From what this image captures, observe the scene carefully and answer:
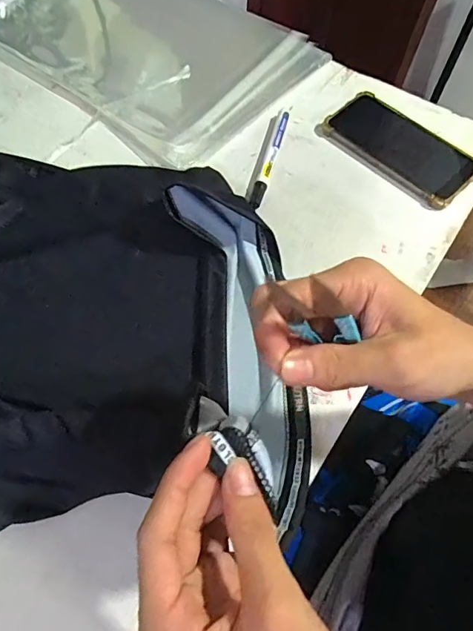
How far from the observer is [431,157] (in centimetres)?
49.3

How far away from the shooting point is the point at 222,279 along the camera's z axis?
42.9 centimetres

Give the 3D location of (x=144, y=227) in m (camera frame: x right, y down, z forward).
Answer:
(-0.095, -0.090, 0.458)

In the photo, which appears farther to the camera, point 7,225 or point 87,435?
point 7,225

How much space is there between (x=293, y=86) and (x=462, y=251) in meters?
1.019

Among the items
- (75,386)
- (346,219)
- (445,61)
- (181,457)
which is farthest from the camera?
(445,61)

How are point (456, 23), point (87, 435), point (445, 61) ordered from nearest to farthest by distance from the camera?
point (87, 435)
point (456, 23)
point (445, 61)

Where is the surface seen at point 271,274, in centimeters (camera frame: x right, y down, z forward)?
(3.3, -3.9, 43.4)

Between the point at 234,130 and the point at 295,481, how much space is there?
379mm

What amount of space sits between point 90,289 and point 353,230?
0.887 feet

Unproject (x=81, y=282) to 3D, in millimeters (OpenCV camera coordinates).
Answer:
(-152, -33, 438)

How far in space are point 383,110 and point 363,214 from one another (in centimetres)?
14.4

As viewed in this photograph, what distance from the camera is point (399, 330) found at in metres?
0.223

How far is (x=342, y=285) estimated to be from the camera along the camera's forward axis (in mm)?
222

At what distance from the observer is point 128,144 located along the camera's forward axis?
510 mm

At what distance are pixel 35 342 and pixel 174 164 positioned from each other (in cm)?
23.4

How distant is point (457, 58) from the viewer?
1776 mm

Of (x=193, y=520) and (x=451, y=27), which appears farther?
(x=451, y=27)

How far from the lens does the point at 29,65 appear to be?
21.81 inches

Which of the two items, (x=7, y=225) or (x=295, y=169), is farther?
(x=295, y=169)

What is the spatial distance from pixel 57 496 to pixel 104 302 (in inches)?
6.91

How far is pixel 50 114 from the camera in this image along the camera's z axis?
0.529 m

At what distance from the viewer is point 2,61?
560 mm
